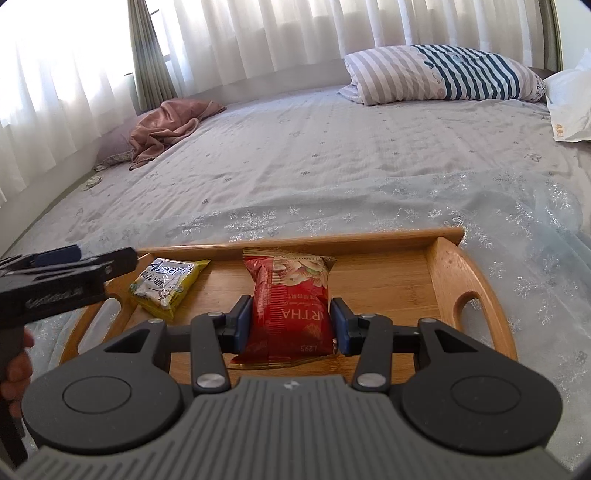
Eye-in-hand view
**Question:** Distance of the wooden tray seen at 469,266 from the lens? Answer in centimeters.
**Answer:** about 18.1 centimeters

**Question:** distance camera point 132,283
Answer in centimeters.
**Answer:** about 25.1 centimeters

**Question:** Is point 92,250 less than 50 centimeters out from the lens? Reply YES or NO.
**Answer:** YES

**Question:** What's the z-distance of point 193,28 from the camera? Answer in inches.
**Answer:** about 45.1 inches

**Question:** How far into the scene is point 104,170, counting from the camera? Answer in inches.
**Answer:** about 38.7 inches

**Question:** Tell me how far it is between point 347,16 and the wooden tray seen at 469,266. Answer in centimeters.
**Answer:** about 139.9 centimeters

